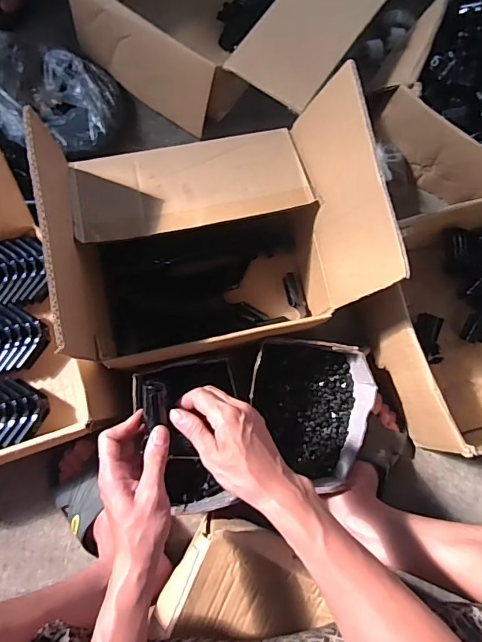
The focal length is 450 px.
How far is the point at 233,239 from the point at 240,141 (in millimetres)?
155

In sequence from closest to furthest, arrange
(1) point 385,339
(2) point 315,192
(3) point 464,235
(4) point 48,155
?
1. (4) point 48,155
2. (2) point 315,192
3. (1) point 385,339
4. (3) point 464,235

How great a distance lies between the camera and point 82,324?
51.5 centimetres

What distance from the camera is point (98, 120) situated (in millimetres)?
717

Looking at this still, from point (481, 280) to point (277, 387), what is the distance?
0.378 meters

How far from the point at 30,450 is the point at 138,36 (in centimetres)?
60.0

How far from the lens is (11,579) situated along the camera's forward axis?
0.637 meters

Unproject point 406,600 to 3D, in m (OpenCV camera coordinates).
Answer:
(0.137, 0.232, 0.371)

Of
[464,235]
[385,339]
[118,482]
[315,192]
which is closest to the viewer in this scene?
[118,482]

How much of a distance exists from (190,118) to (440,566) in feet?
2.316

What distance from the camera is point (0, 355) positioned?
0.587m

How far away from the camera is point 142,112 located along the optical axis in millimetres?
770

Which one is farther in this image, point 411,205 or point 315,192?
point 411,205

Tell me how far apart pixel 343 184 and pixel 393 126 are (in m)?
0.261

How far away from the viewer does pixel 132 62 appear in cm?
71.0

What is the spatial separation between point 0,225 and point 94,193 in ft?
0.413

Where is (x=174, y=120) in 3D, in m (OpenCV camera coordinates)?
(-0.111, -0.336, 0.751)

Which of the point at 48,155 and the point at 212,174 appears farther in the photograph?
the point at 212,174

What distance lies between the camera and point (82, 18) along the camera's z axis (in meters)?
0.690

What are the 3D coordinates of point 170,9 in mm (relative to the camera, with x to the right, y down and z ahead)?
(-131, -575, 825)

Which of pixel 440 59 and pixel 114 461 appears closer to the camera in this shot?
pixel 114 461

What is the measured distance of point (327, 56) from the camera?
0.632m

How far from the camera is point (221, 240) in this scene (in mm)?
721
